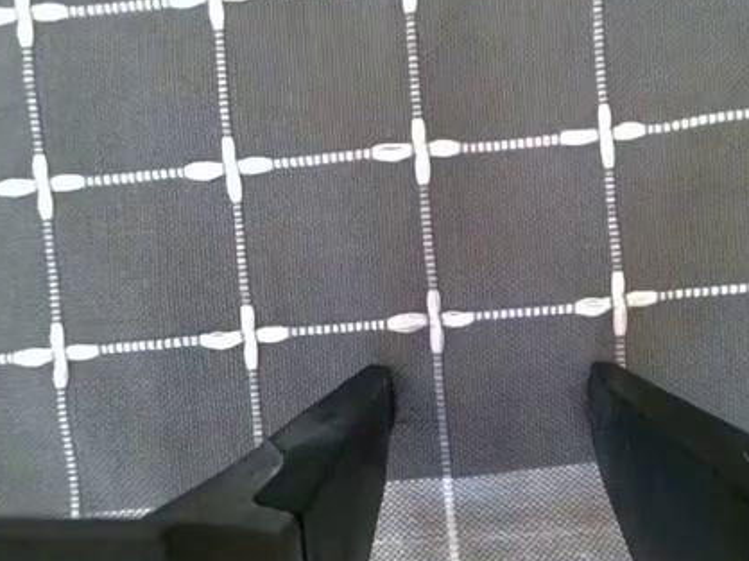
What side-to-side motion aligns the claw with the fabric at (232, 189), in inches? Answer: 1.9in left.
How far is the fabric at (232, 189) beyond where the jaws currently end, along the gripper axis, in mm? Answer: 11mm.
